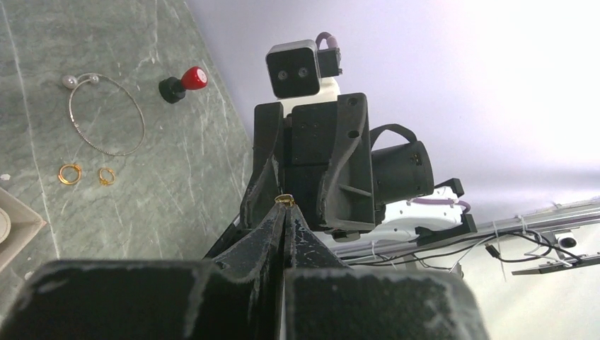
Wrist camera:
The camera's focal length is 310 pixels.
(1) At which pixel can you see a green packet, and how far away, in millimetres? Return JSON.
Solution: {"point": null, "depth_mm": null}
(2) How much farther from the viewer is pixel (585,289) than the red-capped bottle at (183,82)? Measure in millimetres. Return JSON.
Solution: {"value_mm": 439}
